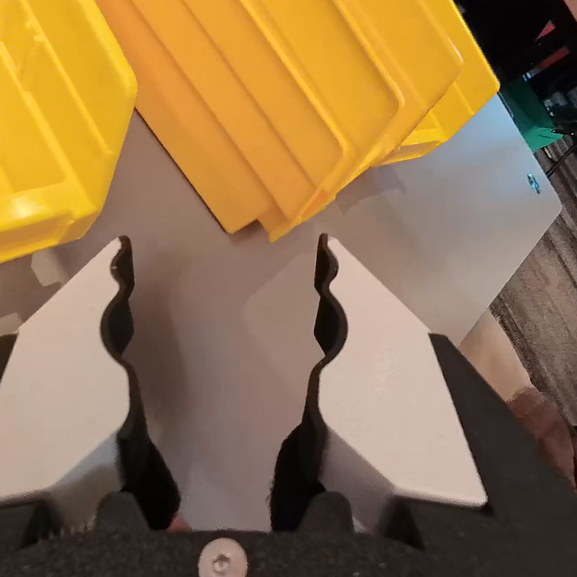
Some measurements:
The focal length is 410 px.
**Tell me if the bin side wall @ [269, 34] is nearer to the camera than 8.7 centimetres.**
no

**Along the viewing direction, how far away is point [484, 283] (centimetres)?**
roughly 46.4 centimetres

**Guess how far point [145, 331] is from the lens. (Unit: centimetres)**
roughly 19.9 centimetres

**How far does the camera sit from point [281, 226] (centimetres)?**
roughly 22.8 centimetres

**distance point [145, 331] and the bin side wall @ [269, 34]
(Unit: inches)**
roughly 5.9 inches

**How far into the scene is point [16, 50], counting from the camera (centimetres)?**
roughly 13.7 centimetres

